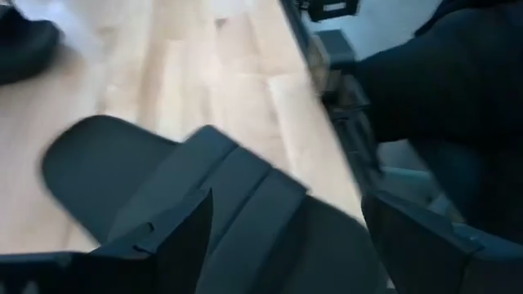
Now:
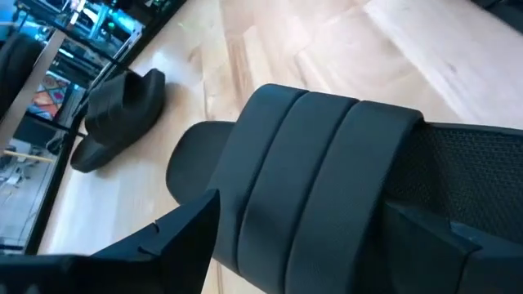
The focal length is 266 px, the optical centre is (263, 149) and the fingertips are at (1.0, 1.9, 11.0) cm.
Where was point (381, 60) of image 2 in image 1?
[265, 124]
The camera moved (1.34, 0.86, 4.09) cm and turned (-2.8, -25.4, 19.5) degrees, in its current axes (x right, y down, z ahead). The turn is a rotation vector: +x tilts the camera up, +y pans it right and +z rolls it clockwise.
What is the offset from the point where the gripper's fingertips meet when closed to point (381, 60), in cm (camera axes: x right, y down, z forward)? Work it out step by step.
Same point in image 1: (265, 124)
Lens distortion: small
Without the rotation = (265, 124) rotated by (2.8, 25.4, -19.5) degrees = (377, 87)
Parallax in y = 87 − 60 = 27 px
Pixels from centre = 87 − 149 = -62 px
Depth = (focal length × move down − pixels from centre × move ahead) / parallax = (266 × 0.86 − (-62) × 4.09) / 27 = (228.76 − (-253.58)) / 27 = 482.34 / 27 = 17.9 cm
Right of the camera = (x − centre x) × depth / focal length = (381 − 263) × 17.9 / 266 = 7.9 cm
Down from the camera = (y − centre y) × depth / focal length = (60 − 149) × 17.9 / 266 = -6.0 cm
Offset = (right, down, depth) − fingertips = (7.9, -6.0, 17.9) − (1.0, 1.9, 11.0) = (6.9, -7.9, 6.9) cm
Between the fingers? no
